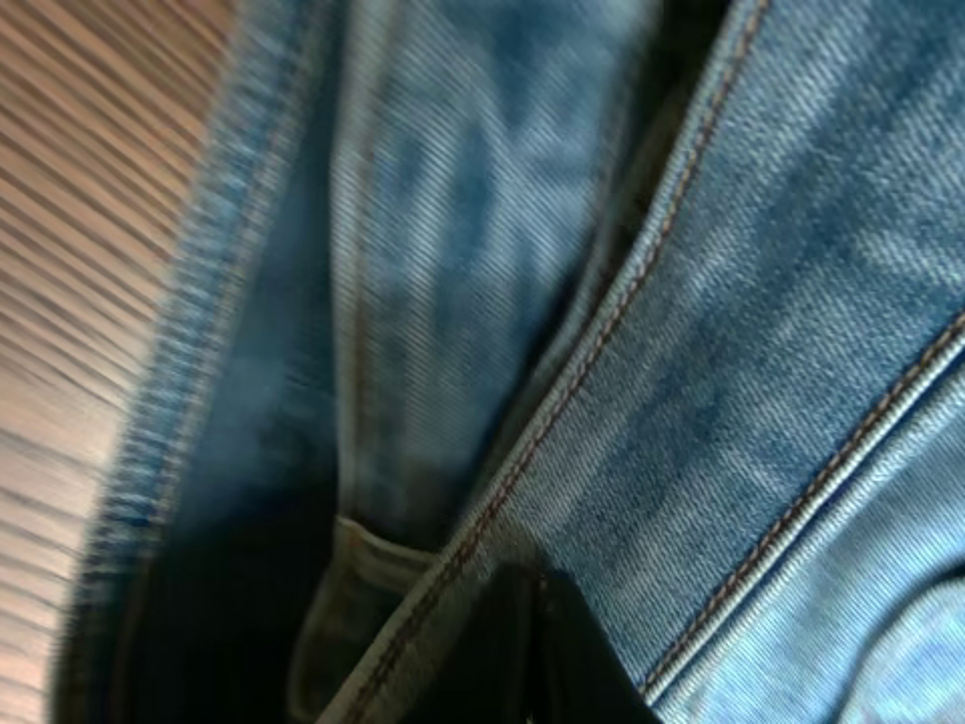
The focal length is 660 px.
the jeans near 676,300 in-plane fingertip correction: right: 2 cm; up: 3 cm
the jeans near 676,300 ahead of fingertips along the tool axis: 3 cm
